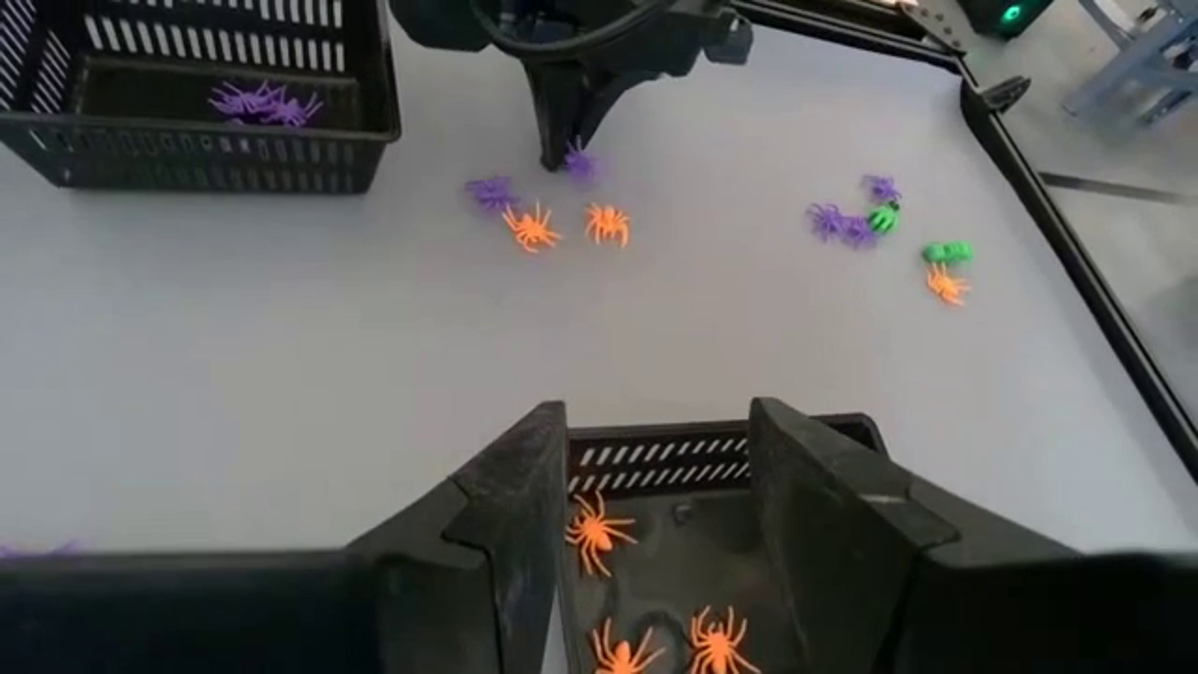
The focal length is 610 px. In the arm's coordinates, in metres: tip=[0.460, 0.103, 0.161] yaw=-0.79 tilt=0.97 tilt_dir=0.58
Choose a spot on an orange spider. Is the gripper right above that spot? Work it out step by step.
Orange spider: at (588, 532)
Spot straight below the gripper: (521, 599)
Offset right in the image ≈ 0.025 m
Offset up in the image ≈ 0.026 m
Image right, in the arm's axes = (cos(yaw), sin(yaw)) = (cos(-0.79), sin(-0.79)) = (0.704, -0.710)
Image up, in the arm's axes = (-sin(yaw), cos(yaw)) = (0.710, 0.704)
Move = offset right × image right + offset up × image up = 0.025 × (0.704, -0.710) + 0.026 × (0.710, 0.704) = (0.036, 0.001) m
New position = tip + move = (0.460, 0.103) + (0.036, 0.001) = (0.496, 0.104) m
Distance to move = √(0.036² + 0.001²) = 0.036 m
Lined up (within 0.02 m)? 0.036 ≥ 0.02, so no
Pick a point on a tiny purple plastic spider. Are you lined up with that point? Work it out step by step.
Tiny purple plastic spider: at (289, 113)
Spot straight below the gripper: (521, 599)
Offset right in the image ≈ -0.140 m
Offset up in the image ≈ 0.224 m
Image right, in the arm's axes = (cos(yaw), sin(yaw)) = (cos(-0.79), sin(-0.79)) = (0.704, -0.710)
Image up, in the arm's axes = (-sin(yaw), cos(yaw)) = (0.710, 0.704)
Move = offset right × image right + offset up × image up = -0.140 × (0.704, -0.710) + 0.224 × (0.710, 0.704) = (0.060, 0.257) m
New position = tip + move = (0.460, 0.103) + (0.060, 0.257) = (0.520, 0.360) m
Distance to move = √(0.060² + 0.257²) = 0.264 m
Lined up (within 0.02 m)? 0.264 ≥ 0.02, so no
